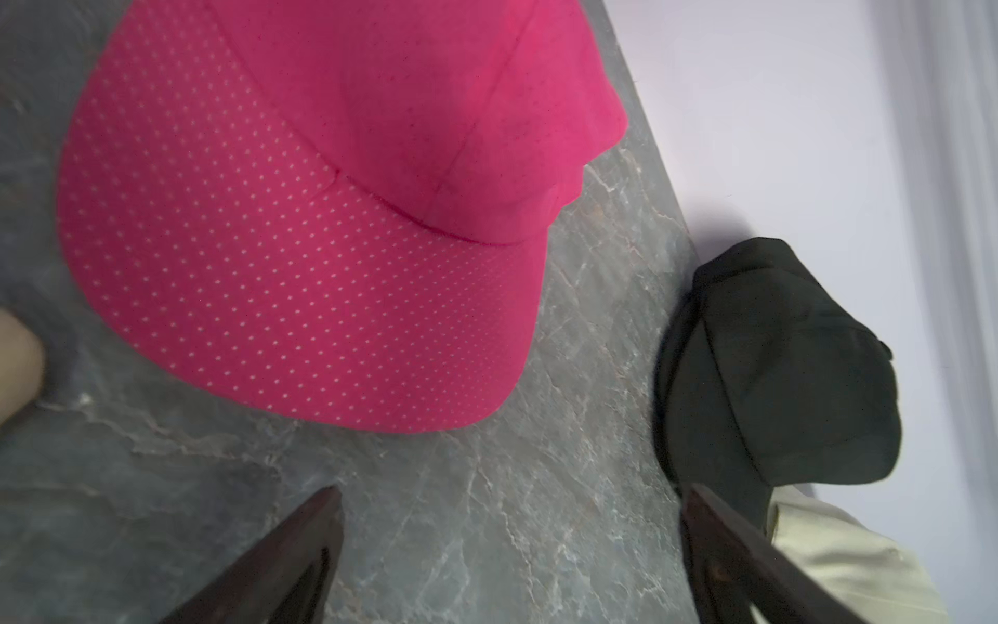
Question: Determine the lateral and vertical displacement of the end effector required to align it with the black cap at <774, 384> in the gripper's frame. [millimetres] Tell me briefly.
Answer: You'd move 202 millimetres right and 78 millimetres down.

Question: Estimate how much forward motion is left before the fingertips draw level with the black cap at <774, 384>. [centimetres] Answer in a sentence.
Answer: The forward distance from the fingertips along the approach axis to the black cap at <774, 384> is 14.6 centimetres.

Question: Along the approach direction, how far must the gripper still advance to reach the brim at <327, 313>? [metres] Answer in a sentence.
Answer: The along-axis distance from the fingertips to the brim at <327, 313> works out to 0.037 metres.

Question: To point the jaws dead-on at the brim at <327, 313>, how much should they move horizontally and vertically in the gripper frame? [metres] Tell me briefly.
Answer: It's 0.056 metres left and 0.036 metres up.

